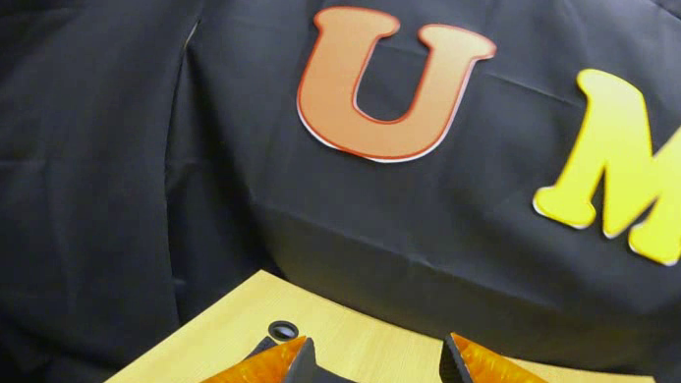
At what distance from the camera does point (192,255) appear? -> approximately 71.1 centimeters
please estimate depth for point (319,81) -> approximately 52.5 centimeters
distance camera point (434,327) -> approximately 55.0 centimeters
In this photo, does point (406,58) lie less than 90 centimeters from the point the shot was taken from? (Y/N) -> Y
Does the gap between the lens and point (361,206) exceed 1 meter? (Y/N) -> N
